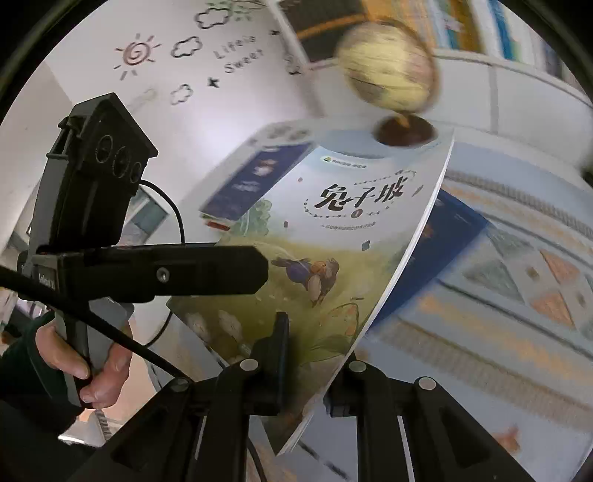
The distance from the camera to the spot at pixel (253, 186) comes out to 38.2 centimetres.
Of the spot at pixel (360, 91) and the spot at pixel (427, 273), the one sitting further away is the spot at pixel (360, 91).
From the lens, the spot at pixel (178, 205) is about 66.2 centimetres away.
The spot at pixel (179, 131) lies at a distance from the spot at pixel (178, 205) of about 98.3 centimetres.
The spot at pixel (328, 397) is at a depth of 7.0 centimetres.
Relative to the camera, the spot at pixel (439, 369) sits at a depth of 17.2 centimetres.
The spot at pixel (179, 131) is at a depth of 120.9 centimetres.
